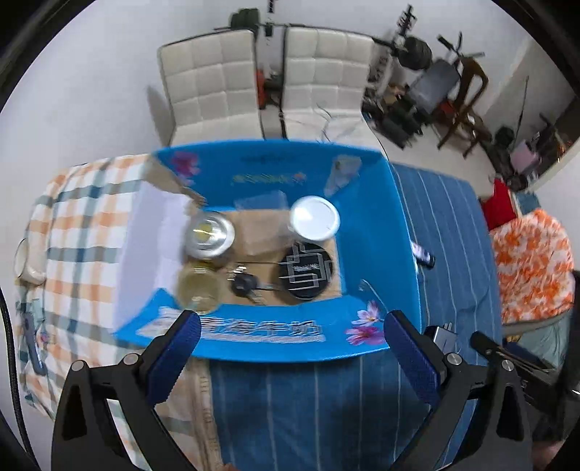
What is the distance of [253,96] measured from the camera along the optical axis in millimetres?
805

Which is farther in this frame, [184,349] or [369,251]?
[369,251]

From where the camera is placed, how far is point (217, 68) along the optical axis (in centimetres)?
65.6

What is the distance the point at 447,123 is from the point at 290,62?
2.066 metres

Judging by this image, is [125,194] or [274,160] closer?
[274,160]

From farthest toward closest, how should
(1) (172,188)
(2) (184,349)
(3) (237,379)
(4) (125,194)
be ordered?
(4) (125,194) → (1) (172,188) → (3) (237,379) → (2) (184,349)

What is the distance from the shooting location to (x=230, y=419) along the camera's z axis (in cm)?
24.3

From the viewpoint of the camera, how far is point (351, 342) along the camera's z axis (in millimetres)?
206

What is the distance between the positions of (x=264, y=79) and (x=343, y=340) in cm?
186.1

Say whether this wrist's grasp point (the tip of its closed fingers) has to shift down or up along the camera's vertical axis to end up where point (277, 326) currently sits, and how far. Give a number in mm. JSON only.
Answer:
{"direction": "down", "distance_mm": 60}

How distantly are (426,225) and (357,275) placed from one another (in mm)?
208

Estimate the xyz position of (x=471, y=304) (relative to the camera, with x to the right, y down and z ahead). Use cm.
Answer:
(36.3, 11.7, 32.8)

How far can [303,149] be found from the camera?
0.279 meters

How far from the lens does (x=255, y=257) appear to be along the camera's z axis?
1.089 feet

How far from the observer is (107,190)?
350 mm

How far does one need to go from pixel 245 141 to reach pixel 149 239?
18.7 centimetres

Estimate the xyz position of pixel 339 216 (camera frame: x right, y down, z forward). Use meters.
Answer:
(0.076, -0.048, 0.344)

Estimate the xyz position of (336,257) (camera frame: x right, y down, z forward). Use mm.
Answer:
(69, 16, 333)

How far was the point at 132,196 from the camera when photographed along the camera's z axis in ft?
1.153

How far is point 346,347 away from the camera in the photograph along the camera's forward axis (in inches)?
7.78

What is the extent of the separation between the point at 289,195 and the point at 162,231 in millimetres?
203

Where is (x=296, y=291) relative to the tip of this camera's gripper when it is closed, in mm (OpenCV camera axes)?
(7, 24, 155)

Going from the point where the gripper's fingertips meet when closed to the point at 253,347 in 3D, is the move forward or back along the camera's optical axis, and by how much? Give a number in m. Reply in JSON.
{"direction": "forward", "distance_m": 0.073}

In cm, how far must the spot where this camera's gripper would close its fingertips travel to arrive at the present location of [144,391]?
9.5

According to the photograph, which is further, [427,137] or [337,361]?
[427,137]

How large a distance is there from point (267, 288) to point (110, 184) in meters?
0.418

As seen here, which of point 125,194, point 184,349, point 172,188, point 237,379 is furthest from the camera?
point 125,194
